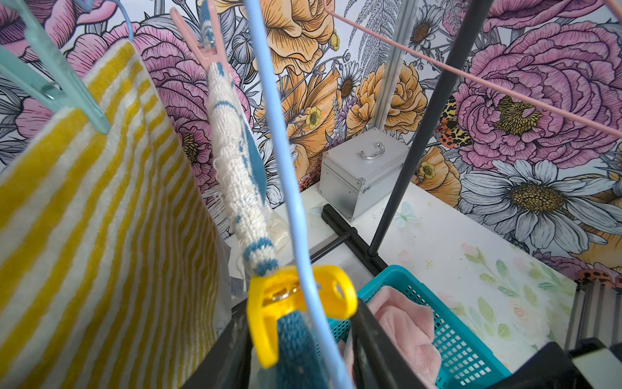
In camera coordinates, point [45, 16] has a depth of 23.8 centimetres.
From the viewpoint, point [410, 157] is farther than point [72, 130] by approximately 26.9 centimetres.
The distance from the camera to point [84, 325] is 10.3 centimetres.
The photo places point [108, 69] at a depth of 15.6 centimetres.
The actual distance between point [45, 16] and point [384, 299] is close to 65.1 centimetres.
The distance between the lens and point [386, 291] is 47.6 centimetres.
The distance of point [108, 69] from point [84, 325] is about 16.1 centimetres.
